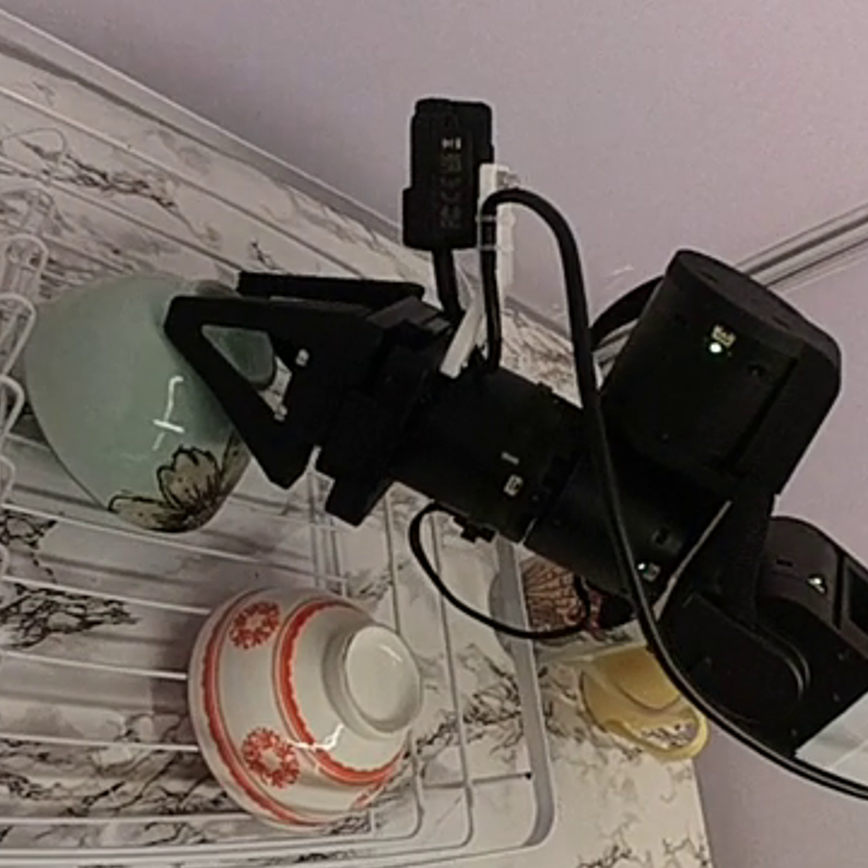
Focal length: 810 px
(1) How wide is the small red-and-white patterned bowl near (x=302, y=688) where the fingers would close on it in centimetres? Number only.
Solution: 9.7
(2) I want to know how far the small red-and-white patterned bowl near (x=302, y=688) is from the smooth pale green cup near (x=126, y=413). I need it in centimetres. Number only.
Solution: 12.5
